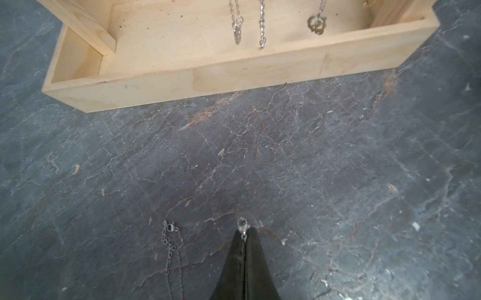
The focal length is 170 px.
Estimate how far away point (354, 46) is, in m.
0.122
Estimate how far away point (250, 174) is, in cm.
13.6
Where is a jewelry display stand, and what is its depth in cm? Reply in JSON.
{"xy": [139, 52], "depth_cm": 18.7}
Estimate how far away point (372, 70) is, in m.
0.146
